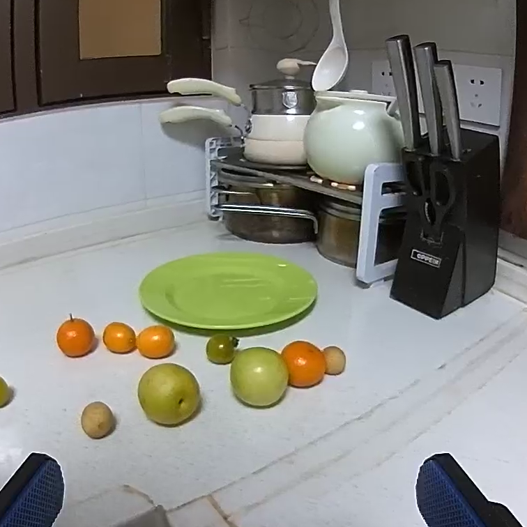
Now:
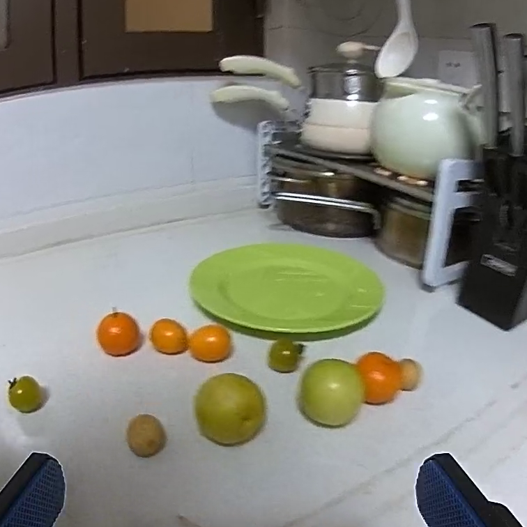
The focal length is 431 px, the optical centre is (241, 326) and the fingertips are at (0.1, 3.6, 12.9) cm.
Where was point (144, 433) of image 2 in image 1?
[95, 417]
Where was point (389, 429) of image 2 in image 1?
[313, 408]
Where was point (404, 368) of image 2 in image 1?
[328, 354]
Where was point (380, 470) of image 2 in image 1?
[303, 443]
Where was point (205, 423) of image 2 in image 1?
[146, 407]
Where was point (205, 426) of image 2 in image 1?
[147, 410]
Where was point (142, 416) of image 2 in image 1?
[93, 403]
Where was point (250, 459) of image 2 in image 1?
[187, 437]
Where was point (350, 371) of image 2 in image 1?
[273, 357]
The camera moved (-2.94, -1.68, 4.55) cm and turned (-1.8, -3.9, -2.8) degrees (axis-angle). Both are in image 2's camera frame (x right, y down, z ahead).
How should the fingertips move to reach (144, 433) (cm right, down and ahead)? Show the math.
Match in image 1: (95, 417)
Lens distortion: small
Without the rotation = (95, 417) rotated by (1.8, 3.9, 2.8) degrees = (124, 395)
Parallax in y = 395 − 433 = -38 px
Pixels from centre = 395 − 326 = 69 px
Depth = (focal length × move down − pixels from centre × move ahead) ÷ parallax = (431 × (-1.68) − 69 × 4.55) ÷ (-38) = (-724.08 − 313.95) ÷ (-38) = -1038.03 ÷ (-38) = 27.3 cm
Right of the camera ≈ -6.4 cm
Down from the camera ≈ 7.1 cm
From the fingertips = (right, down, depth) − fingertips = (-6.4, 7.1, 27.3) − (0.1, 3.6, 12.9) = (-6.5, 3.5, 14.4) cm
If I closed now, would that point be between the fingertips? no
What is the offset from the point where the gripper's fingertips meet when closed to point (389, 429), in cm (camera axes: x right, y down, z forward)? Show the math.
Match in image 1: (313, 408)
Lens distortion: too large to triangulate
Depth by eye ≈ 30.8 cm
Right of the camera ≈ 11.3 cm
Down from the camera ≈ 7.9 cm
From the fingertips = (right, down, depth) − fingertips = (11.3, 7.9, 30.8) − (0.1, 3.6, 12.9) = (11.2, 4.3, 17.9) cm
If I closed now, would that point be between the fingertips? no
